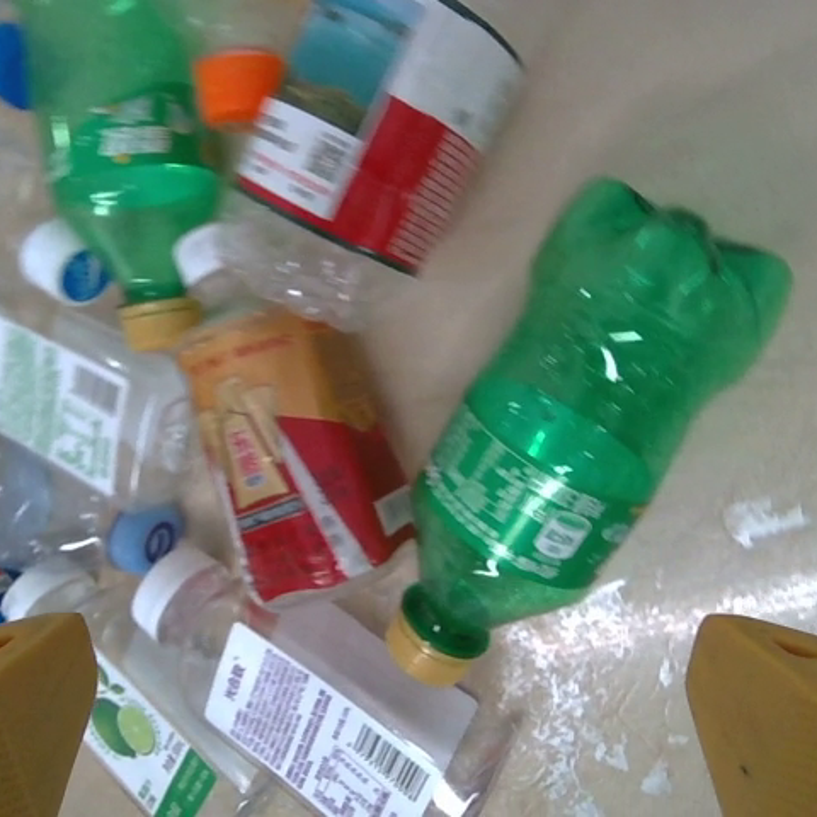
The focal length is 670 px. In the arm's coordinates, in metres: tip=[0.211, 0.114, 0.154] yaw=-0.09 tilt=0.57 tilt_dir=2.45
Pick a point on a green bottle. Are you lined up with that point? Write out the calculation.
Green bottle: at (577, 426)
Spot straight below the gripper: (551, 492)
Gap right in the image ≈ 0.006 m
Gap up in the image ≈ 0.017 m
Image right, in the arm's axes = (cos(yaw), sin(yaw)) = (cos(-0.09), sin(-0.09)) = (0.996, -0.090)
Image up, in the arm's axes = (-sin(yaw), cos(yaw)) = (0.090, 0.996)
Move = gap right · image right + gap up · image up = 0.006 · (0.996, -0.090) + 0.017 · (0.090, 0.996) = (0.008, 0.016) m
New position = tip + move = (0.211, 0.114) + (0.008, 0.016) = (0.219, 0.130) m
Distance to move = √(0.008² + 0.016²) = 0.018 m
Lined up (within 0.02 m)? 0.018 < 0.02, so yes
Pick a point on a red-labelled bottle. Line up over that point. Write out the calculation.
Red-labelled bottle: at (297, 451)
Spot straight below the gripper: (551, 492)
Gap right in the image ≈ -0.082 m
Gap up in the image ≈ 0.001 m
Image right, in the arm's axes = (cos(yaw), sin(yaw)) = (cos(-0.09), sin(-0.09)) = (0.996, -0.090)
Image up, in the arm's axes = (-sin(yaw), cos(yaw)) = (0.090, 0.996)
Move = gap right · image right + gap up · image up = -0.082 · (0.996, -0.090) + 0.001 · (0.090, 0.996) = (-0.082, 0.008) m
New position = tip + move = (0.211, 0.114) + (-0.082, 0.008) = (0.129, 0.122) m
Distance to move = √((-0.082)² + 0.008²) = 0.082 m
Lined up before moving (within 0.02 m)? 0.082 ≥ 0.02, so no
